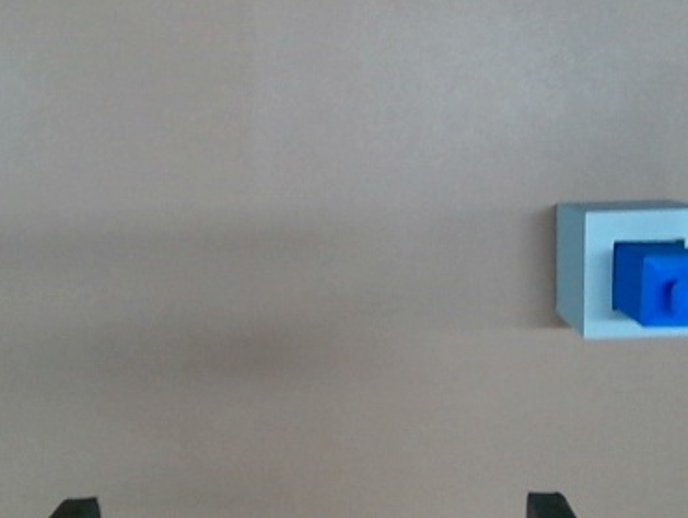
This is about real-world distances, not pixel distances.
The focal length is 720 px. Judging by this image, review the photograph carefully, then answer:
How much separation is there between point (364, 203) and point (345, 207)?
0.015 metres

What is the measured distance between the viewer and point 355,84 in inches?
22.08

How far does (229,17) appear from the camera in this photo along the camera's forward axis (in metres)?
0.557

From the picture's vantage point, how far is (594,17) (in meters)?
0.545

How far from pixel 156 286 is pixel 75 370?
10.1cm

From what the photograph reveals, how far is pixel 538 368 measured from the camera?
1.930ft

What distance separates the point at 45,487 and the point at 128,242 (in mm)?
227

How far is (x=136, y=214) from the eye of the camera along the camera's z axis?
58.3cm

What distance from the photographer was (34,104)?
57.4cm

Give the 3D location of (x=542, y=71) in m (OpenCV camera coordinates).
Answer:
(0.156, -0.147, 0.553)

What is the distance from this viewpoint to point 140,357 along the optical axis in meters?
0.601

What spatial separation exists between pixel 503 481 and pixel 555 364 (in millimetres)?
110

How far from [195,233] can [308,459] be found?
0.696 feet

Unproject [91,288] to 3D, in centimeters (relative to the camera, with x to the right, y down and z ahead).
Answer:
(-20.7, 2.4, 59.4)

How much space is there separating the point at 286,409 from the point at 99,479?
0.570 ft

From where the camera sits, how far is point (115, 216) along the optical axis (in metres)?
0.584

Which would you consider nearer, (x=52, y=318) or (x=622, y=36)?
(x=622, y=36)

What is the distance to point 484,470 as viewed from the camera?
1.979 ft

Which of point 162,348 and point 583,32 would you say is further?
point 162,348

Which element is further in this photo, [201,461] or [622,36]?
[201,461]

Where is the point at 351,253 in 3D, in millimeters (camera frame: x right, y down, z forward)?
(6, -5, 581)
